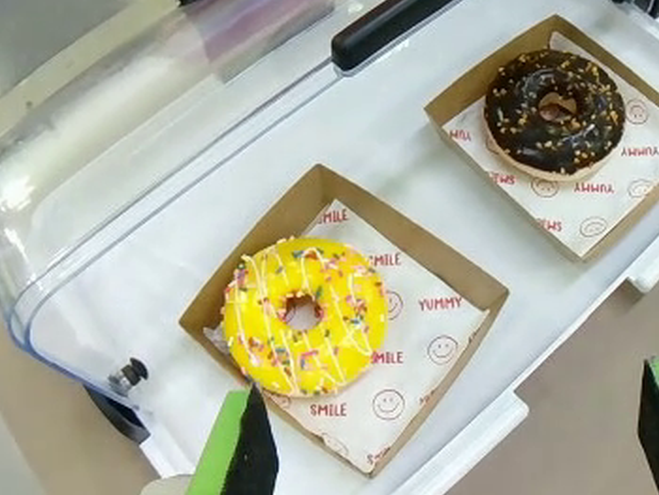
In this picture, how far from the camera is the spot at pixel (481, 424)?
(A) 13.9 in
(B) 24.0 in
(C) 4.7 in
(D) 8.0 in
A
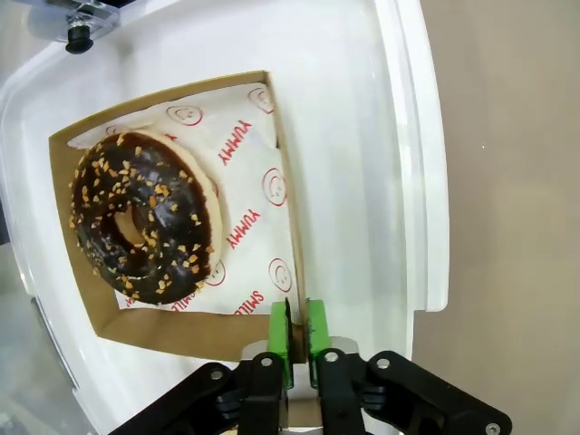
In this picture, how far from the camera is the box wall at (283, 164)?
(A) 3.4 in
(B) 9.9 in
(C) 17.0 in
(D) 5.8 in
D
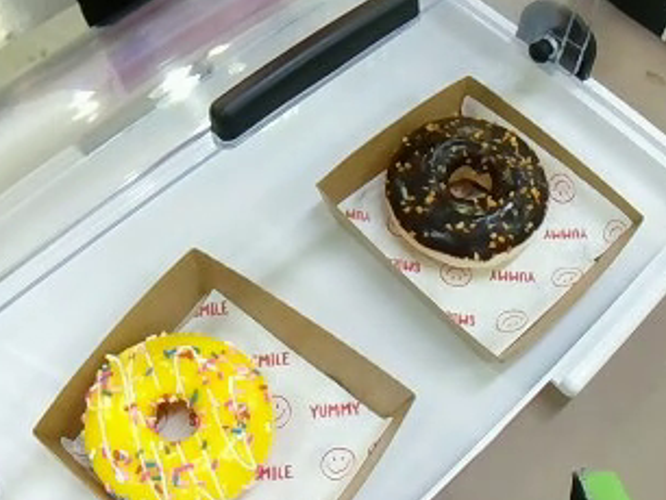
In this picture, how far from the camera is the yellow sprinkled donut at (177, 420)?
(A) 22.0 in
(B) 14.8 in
B
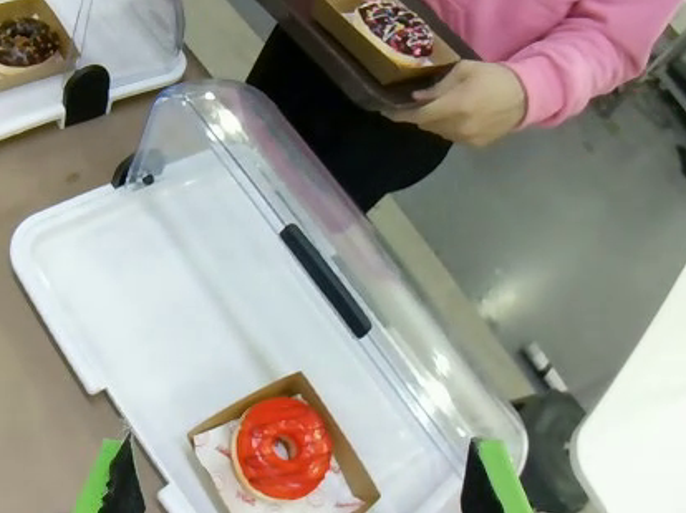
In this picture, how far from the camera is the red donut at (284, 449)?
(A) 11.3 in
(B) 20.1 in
B
